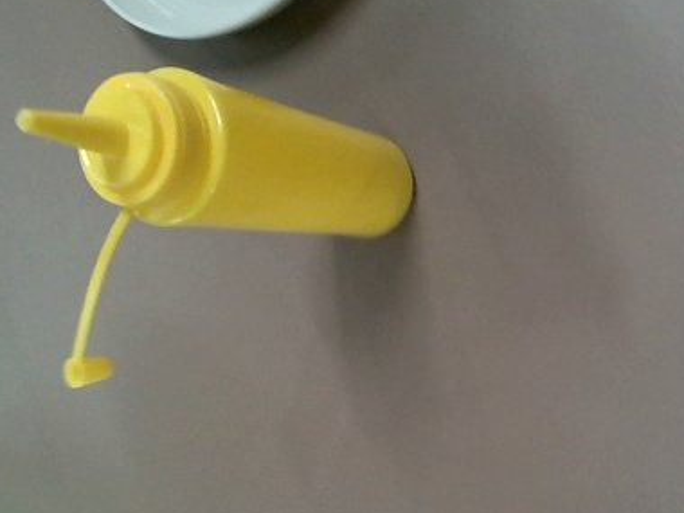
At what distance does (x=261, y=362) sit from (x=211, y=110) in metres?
0.190

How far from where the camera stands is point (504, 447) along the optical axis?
307 millimetres

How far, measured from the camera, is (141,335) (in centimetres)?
41.9

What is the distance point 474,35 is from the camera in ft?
1.020

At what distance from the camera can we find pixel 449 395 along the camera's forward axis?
32.0 cm

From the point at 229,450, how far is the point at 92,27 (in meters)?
0.255

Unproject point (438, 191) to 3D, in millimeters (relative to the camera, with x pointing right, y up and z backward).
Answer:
(45, 30, -322)

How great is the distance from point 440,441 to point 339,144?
0.147 meters

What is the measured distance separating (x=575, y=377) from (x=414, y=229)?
0.328 feet

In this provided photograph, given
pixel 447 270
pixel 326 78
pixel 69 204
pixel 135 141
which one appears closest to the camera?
pixel 135 141

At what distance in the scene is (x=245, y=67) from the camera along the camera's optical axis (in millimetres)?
374

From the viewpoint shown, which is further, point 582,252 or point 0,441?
point 0,441

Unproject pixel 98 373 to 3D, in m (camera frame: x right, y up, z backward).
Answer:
(-0.089, -0.043, -0.265)

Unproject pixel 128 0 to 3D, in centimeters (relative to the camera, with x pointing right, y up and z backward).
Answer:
(-10.9, 13.2, -38.4)

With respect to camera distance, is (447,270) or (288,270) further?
(288,270)

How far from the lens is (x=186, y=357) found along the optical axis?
1.321ft

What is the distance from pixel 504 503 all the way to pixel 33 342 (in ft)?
1.046

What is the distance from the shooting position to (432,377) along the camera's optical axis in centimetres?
32.4

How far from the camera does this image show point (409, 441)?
33.1 centimetres

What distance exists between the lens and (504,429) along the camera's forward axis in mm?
307

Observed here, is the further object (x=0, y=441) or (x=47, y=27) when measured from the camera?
(x=0, y=441)

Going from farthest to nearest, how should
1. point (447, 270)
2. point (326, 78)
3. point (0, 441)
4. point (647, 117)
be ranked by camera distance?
point (0, 441)
point (326, 78)
point (447, 270)
point (647, 117)

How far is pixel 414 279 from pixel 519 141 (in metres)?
0.080
